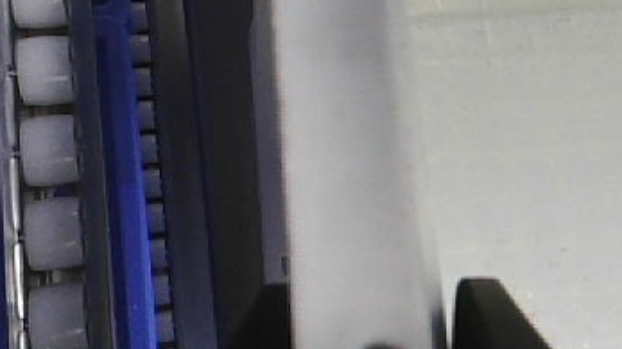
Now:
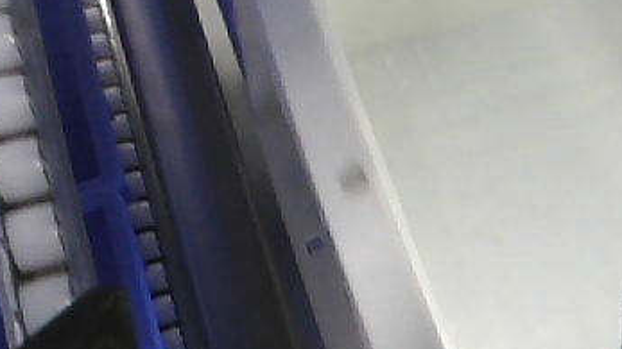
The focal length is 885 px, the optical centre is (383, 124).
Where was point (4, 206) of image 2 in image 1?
[16, 30]
